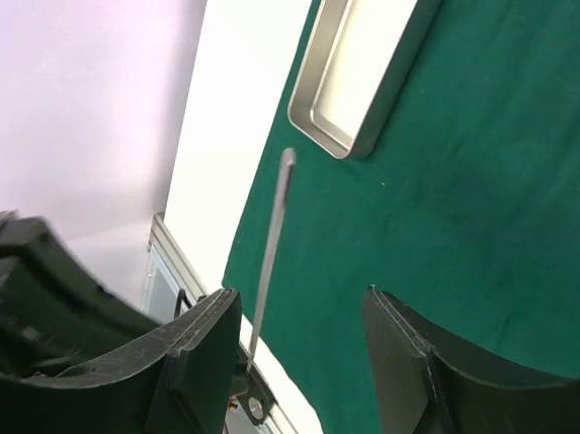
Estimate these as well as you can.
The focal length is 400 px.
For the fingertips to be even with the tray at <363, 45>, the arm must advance 0.258 meters.
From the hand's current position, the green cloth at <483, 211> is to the right.
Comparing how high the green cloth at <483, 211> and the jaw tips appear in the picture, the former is higher.
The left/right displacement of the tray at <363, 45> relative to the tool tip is 0.054 meters to the right.
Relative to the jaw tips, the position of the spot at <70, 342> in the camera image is lower.
